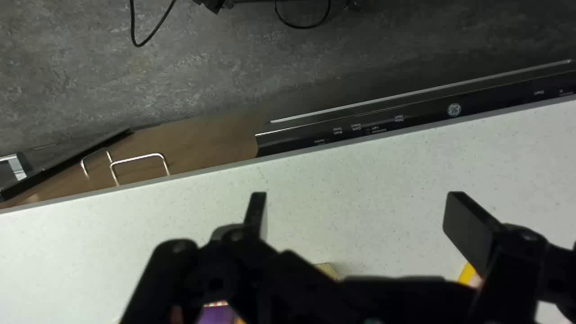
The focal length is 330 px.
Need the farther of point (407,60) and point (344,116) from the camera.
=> point (407,60)
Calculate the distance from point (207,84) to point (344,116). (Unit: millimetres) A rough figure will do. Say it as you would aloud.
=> nine hundred seventeen millimetres
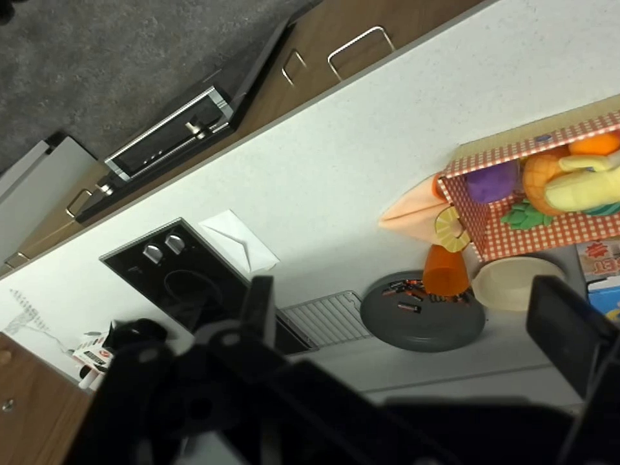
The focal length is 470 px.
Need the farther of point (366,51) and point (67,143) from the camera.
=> point (67,143)
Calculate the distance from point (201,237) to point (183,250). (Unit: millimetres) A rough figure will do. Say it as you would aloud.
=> sixty-six millimetres
